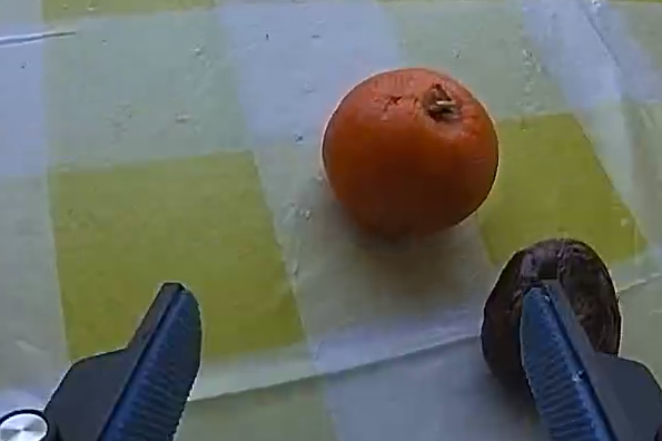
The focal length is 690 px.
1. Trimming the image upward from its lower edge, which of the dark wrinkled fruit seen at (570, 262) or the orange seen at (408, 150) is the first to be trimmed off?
the dark wrinkled fruit
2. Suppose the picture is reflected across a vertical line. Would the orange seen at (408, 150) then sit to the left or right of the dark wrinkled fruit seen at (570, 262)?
right
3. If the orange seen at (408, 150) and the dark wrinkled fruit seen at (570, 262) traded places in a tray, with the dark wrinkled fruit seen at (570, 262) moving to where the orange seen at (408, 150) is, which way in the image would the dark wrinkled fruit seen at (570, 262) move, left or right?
left
